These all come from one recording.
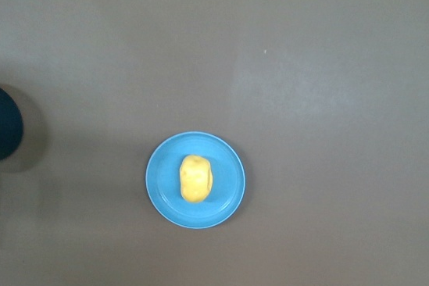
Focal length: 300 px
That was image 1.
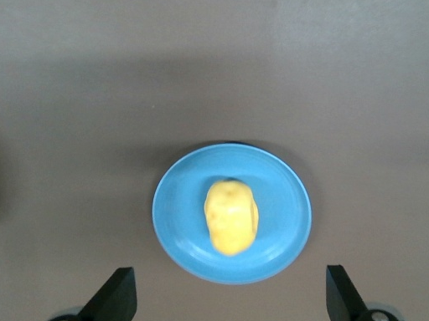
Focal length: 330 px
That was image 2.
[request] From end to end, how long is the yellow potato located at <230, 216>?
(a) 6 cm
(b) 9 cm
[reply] (b) 9 cm
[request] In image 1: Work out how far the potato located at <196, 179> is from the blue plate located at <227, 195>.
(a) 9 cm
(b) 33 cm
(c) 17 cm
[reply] (a) 9 cm
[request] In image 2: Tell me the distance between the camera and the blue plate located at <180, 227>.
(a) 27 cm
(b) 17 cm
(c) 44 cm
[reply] (c) 44 cm
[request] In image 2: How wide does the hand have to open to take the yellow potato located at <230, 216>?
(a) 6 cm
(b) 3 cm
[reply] (a) 6 cm
